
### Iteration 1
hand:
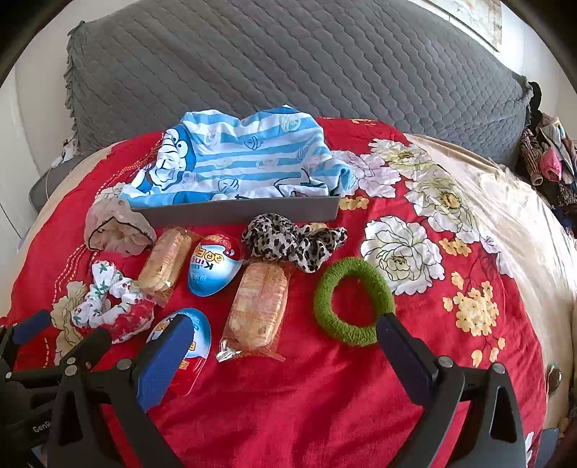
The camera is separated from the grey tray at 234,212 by 23.0 centimetres.
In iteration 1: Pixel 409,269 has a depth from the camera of 19.7 centimetres.

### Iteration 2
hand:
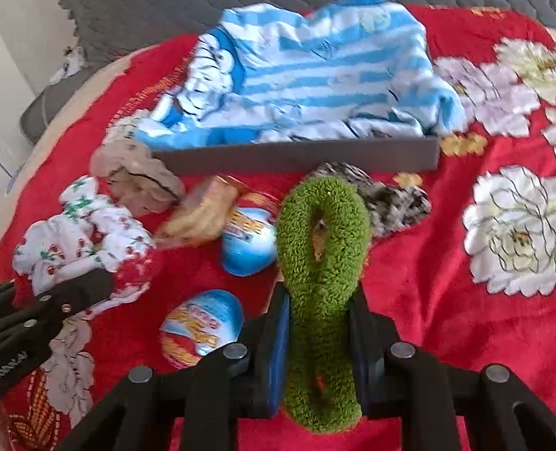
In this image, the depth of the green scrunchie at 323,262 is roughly 11.2 centimetres.
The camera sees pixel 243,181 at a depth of 27.8 centimetres.
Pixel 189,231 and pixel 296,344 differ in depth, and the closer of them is pixel 296,344.
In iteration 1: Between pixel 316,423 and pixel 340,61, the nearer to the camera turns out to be pixel 316,423.

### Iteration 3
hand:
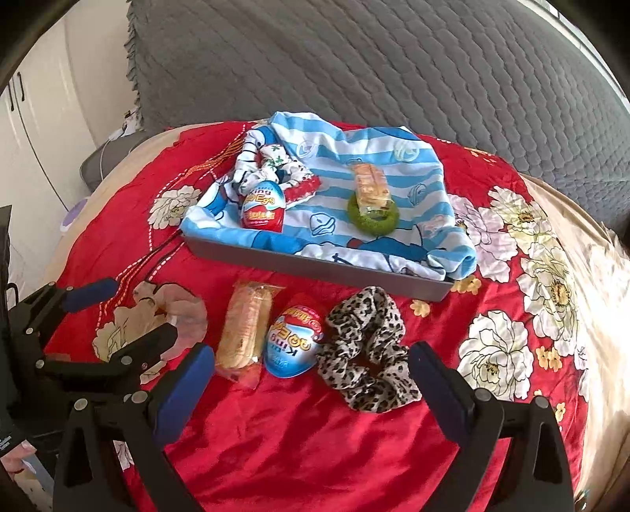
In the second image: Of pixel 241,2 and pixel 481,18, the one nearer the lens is pixel 481,18.
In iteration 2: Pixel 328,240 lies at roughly 11.3 centimetres from the camera.
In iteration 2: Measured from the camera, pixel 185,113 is 36.5 centimetres away.
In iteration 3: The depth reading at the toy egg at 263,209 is 27.6 centimetres.
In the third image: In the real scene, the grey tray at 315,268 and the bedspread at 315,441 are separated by 16.3 centimetres, point to point.
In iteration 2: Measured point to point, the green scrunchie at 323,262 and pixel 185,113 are 32.4 centimetres apart.
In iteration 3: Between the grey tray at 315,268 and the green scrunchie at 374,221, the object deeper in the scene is the green scrunchie.
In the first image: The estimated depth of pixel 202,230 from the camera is 23.6 centimetres.
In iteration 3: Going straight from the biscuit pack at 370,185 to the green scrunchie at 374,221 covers 4.6 centimetres.
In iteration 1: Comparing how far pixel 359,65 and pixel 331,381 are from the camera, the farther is pixel 359,65.
